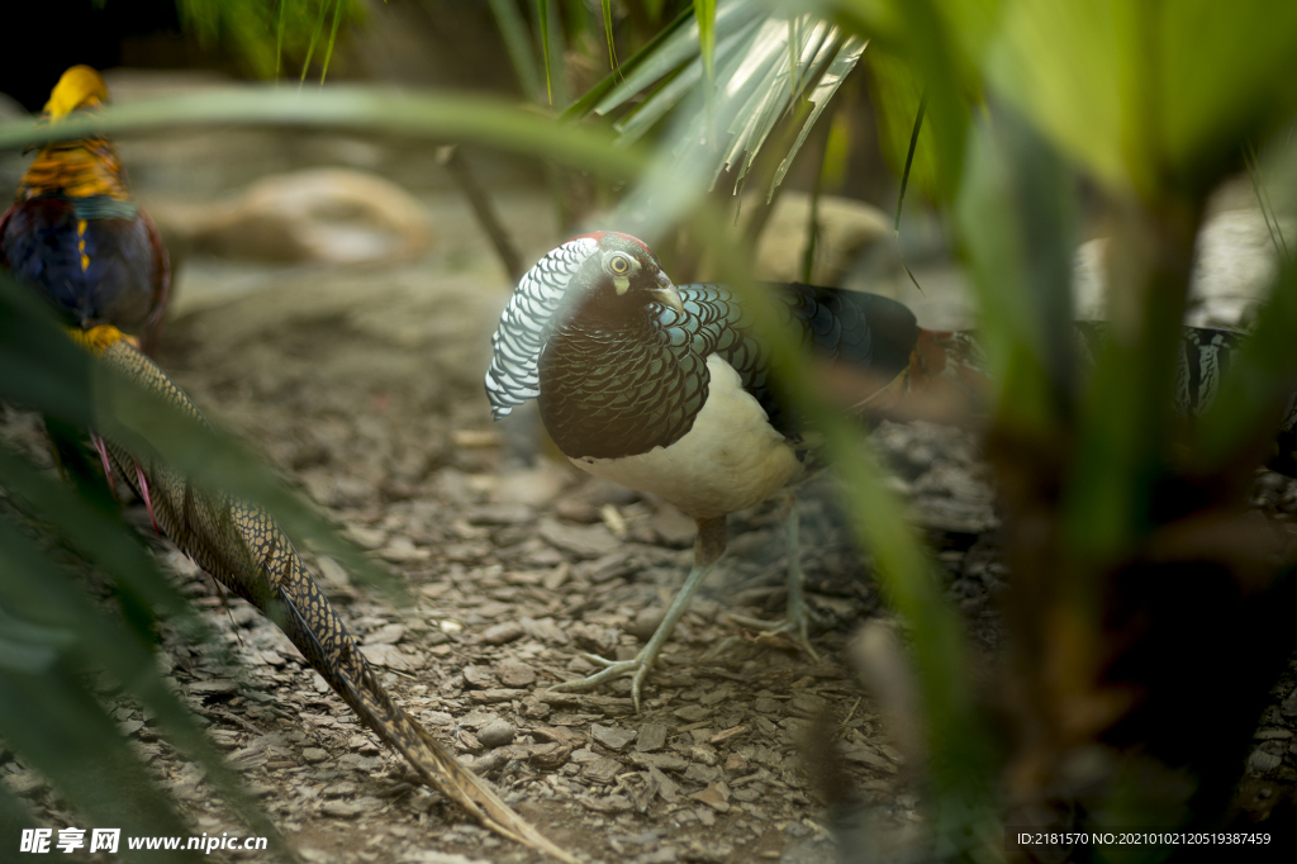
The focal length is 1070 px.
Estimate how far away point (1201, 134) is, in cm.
22.3
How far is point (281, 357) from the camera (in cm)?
69.3
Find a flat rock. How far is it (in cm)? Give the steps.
Position in the image: (579, 539)
Opposite edges: (540, 531), (617, 546)
Size in the image = √((617 − 540)² + (546 − 531)²) = 78 px
Real size ≈ 3.8 cm
Distance from the camera = focal length × real size ÷ size in the image = 1070 × 3.8 ÷ 78 = 52.1 cm
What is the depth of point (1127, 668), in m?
0.248
